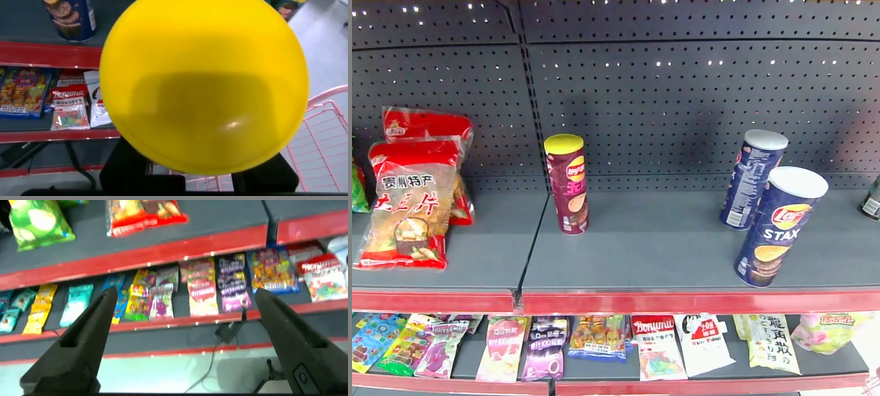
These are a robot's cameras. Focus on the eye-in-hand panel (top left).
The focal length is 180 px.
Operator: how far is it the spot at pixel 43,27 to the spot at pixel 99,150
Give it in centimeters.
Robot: About 83.0 cm.
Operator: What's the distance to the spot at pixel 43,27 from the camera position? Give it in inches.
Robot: About 12.5 in.
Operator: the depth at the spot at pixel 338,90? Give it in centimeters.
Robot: About 55.2 cm.
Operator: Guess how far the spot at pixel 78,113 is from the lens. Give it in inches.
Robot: About 26.0 in.
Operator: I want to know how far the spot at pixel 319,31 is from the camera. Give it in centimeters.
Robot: About 251.9 cm.
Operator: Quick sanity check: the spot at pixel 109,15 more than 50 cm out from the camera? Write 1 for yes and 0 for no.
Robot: 0
